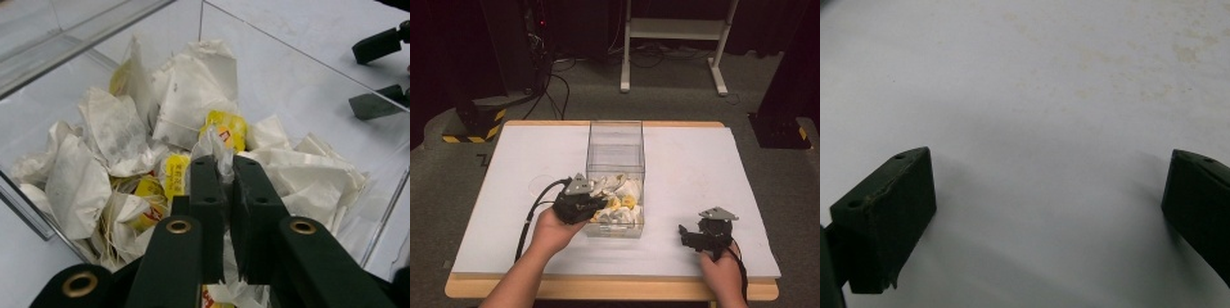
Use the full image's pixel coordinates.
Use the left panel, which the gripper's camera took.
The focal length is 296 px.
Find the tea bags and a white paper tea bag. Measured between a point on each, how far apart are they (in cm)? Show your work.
Tea bags: pixel (130, 136), depth ≈ 16.2 cm
White paper tea bag: pixel (214, 146), depth ≈ 12.2 cm
Gap across the image ≈ 4.4 cm
Depth gap = 16.2 - 12.2 = 4.0 cm
Total distance = sqrt(gap across the image^2 + depth gap^2) = sqrt(4.4^2 + 4.0^2) = 5.9 cm
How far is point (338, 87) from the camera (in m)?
0.289
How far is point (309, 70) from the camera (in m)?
0.303
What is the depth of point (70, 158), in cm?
15.5
